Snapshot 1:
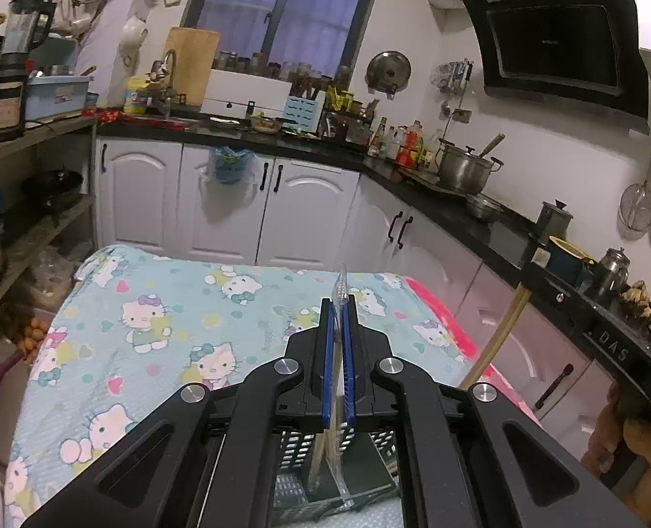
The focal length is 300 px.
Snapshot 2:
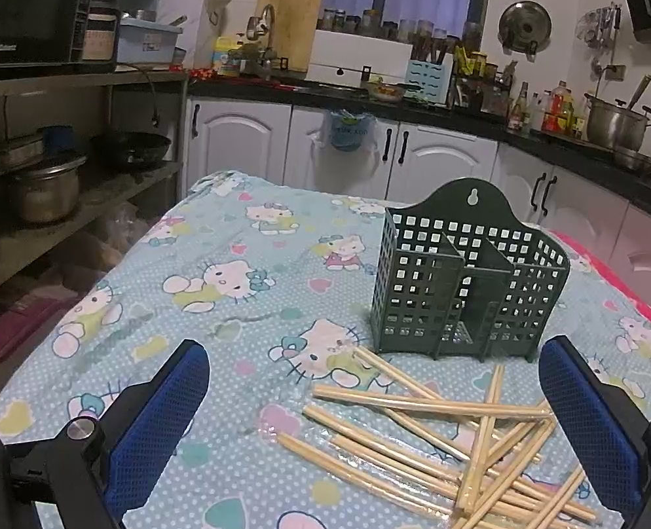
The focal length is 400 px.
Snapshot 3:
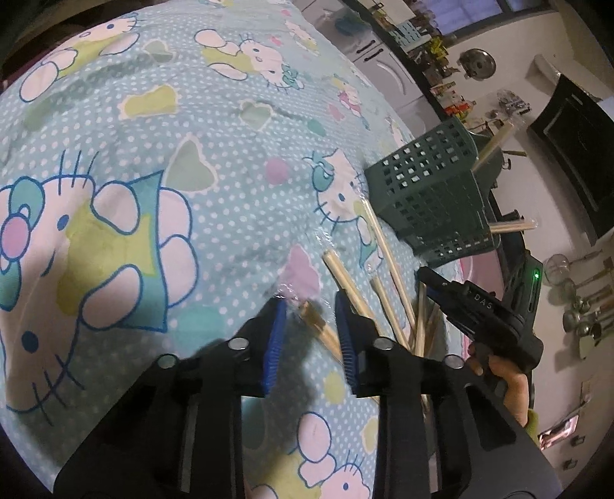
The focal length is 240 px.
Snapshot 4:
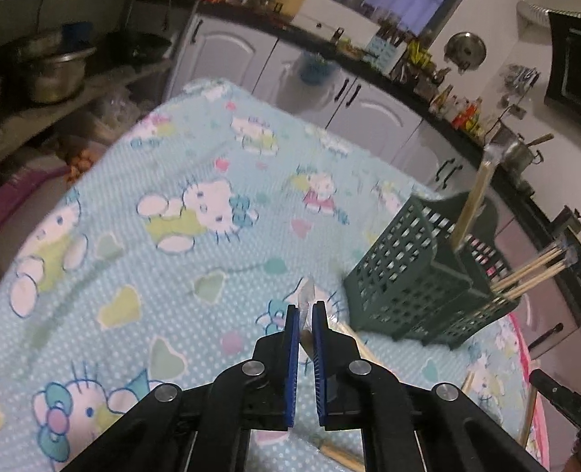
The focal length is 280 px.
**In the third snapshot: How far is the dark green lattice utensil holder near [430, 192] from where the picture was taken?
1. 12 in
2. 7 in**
2

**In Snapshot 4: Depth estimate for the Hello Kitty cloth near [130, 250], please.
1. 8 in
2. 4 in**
1

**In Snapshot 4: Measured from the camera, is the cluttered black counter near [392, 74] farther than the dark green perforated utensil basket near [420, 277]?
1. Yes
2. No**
1

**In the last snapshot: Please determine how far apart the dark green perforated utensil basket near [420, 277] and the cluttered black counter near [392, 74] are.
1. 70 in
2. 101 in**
1

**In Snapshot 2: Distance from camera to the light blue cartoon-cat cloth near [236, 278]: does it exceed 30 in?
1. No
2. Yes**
1

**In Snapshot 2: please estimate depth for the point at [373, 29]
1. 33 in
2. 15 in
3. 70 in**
3

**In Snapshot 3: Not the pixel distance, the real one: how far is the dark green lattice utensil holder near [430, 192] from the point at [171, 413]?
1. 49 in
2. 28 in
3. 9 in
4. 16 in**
3

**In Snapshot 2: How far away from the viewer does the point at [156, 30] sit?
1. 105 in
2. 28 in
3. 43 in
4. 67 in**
3

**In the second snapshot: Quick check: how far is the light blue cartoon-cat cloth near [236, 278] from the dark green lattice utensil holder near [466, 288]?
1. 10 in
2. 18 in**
1

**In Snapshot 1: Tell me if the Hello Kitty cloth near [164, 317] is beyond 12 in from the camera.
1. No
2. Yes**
2

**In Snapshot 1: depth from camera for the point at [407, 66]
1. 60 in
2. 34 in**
1

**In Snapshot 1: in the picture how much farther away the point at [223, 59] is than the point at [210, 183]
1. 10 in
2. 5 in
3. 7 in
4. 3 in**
3

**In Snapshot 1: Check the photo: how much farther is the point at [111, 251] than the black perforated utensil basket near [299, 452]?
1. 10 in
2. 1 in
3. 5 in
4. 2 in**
1

